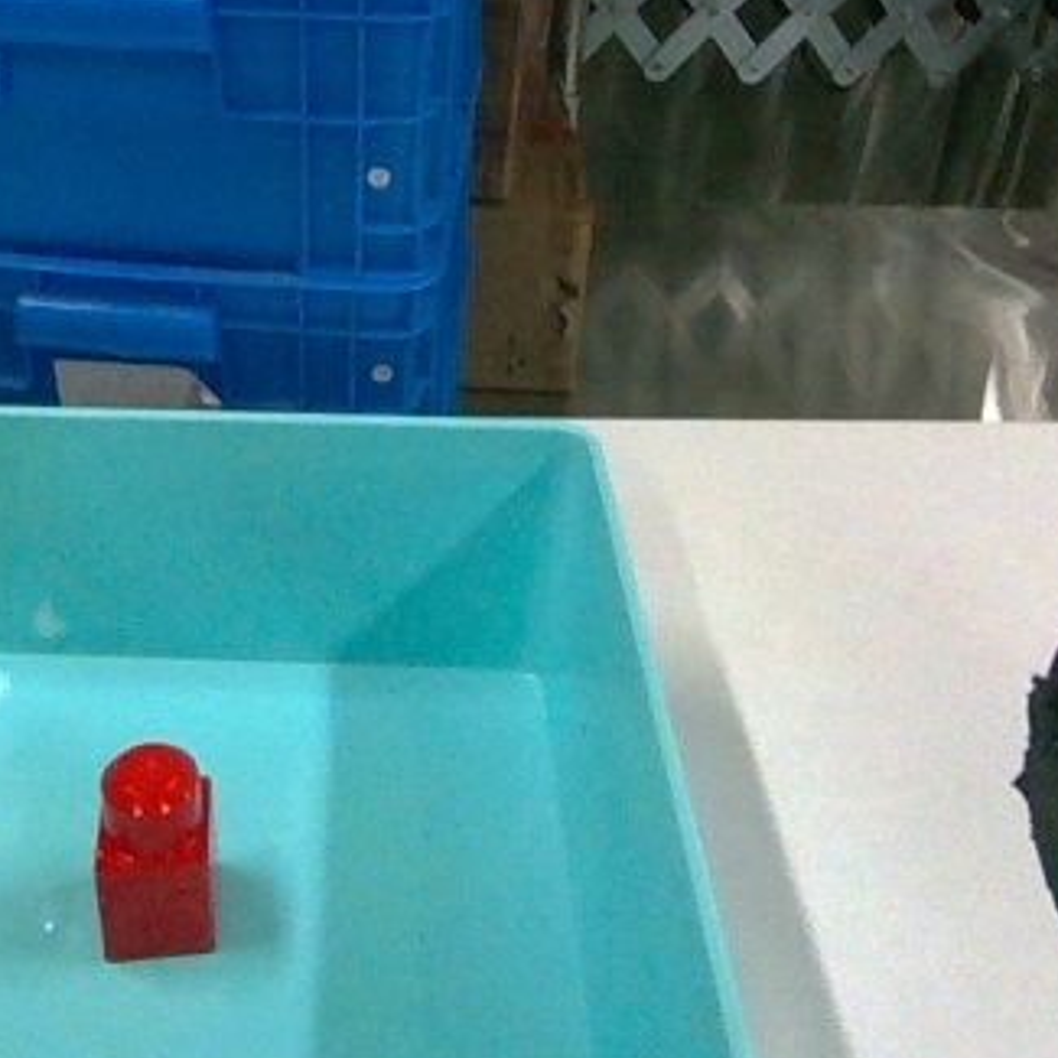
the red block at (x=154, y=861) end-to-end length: 2.4in
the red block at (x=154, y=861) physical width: 1.2in
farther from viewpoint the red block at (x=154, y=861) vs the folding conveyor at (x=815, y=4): the folding conveyor
